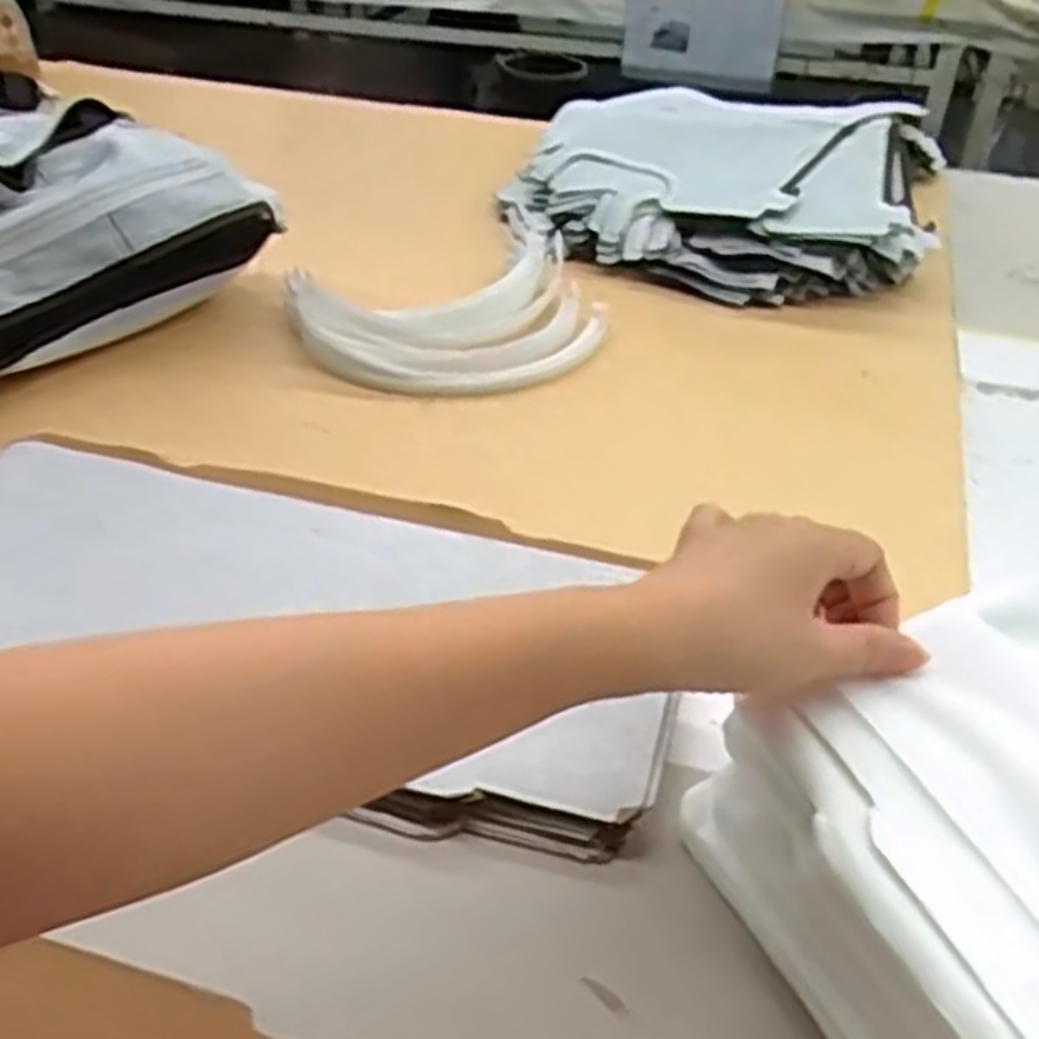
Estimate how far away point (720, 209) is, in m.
0.939
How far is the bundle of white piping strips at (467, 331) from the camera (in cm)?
81.7
